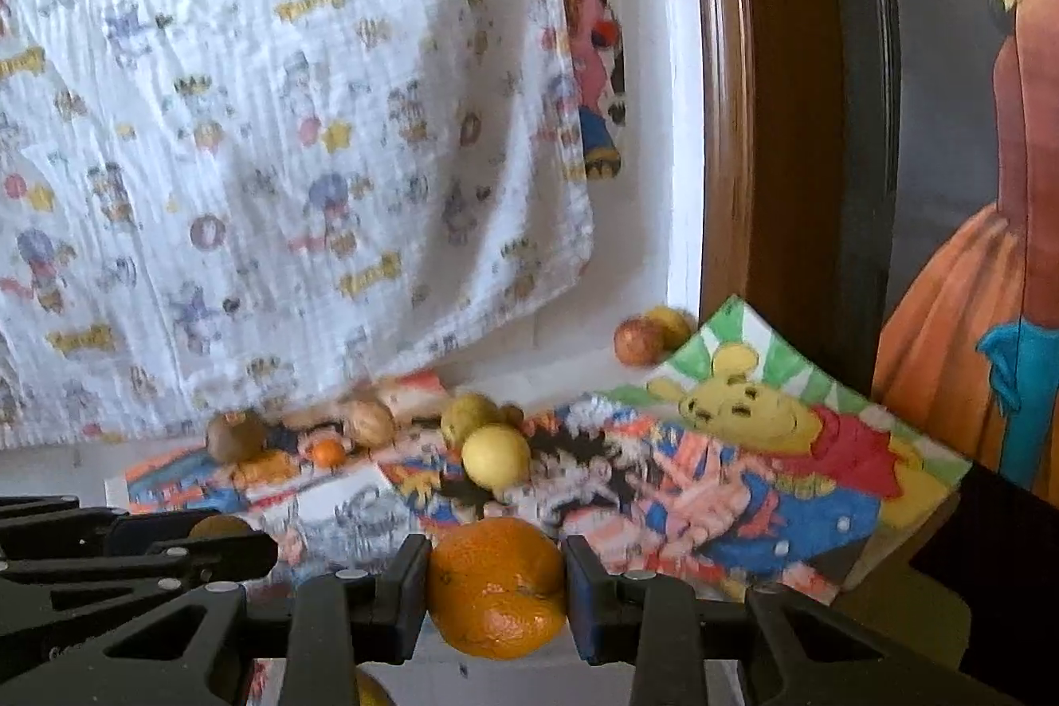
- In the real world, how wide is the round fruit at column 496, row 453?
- 6.2 centimeters
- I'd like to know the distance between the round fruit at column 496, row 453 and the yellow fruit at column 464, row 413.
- 7.2 centimeters
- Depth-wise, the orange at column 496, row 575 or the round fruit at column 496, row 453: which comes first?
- the orange
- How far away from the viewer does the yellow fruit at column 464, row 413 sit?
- 57.2 centimeters
